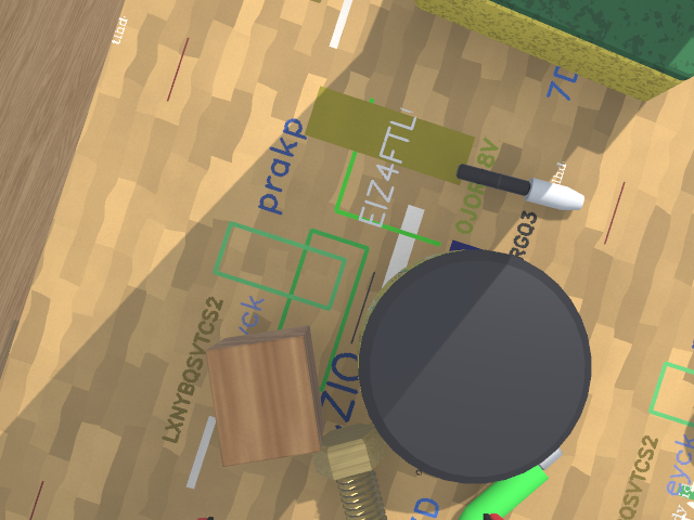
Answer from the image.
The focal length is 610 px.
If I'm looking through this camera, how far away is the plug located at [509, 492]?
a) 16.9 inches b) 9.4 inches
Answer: b
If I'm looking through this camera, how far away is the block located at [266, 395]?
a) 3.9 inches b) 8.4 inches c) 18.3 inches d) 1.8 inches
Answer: b
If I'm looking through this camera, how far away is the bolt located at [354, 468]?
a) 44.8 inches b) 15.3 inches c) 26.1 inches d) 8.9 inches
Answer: d
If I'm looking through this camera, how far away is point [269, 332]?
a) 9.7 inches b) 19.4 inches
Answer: a
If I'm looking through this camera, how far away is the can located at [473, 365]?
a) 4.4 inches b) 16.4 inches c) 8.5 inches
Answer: c
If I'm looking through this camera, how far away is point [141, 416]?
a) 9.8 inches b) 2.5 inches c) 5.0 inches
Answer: a
